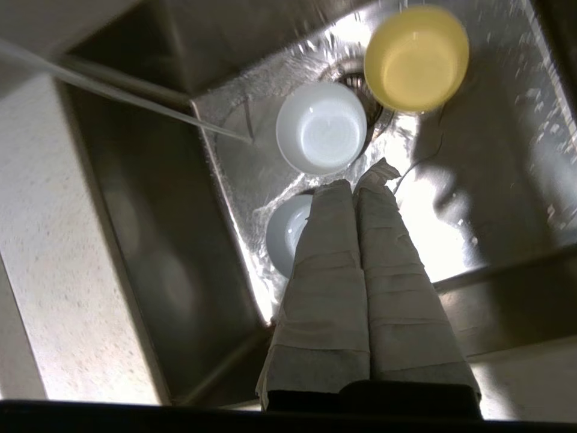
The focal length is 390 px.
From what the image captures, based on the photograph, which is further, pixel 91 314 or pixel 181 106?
pixel 181 106

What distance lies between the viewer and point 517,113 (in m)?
0.437

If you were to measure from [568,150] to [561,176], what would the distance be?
0.100ft

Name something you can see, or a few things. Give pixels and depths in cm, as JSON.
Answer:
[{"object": "blue-grey bowl", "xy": [286, 231], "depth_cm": 55.7}, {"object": "white bowl", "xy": [321, 127], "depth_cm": 52.4}]

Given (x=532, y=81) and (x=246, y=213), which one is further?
(x=246, y=213)

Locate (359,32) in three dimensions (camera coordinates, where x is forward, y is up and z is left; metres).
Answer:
(0.494, 0.237, -0.092)

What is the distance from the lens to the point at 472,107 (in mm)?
458

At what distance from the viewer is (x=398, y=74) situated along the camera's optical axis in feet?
1.558

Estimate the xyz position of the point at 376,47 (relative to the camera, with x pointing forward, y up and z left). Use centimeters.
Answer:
(46.5, 20.6, -10.8)

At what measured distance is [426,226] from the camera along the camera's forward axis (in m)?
0.487

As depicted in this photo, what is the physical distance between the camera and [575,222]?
416 millimetres

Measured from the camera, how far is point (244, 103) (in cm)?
57.0

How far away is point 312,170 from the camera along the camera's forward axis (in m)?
0.527

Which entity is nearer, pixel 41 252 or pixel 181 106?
pixel 41 252

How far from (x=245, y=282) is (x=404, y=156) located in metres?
0.296

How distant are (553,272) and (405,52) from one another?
0.309m

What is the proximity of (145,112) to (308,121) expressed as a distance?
8.61 inches

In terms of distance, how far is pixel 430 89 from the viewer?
0.451 m
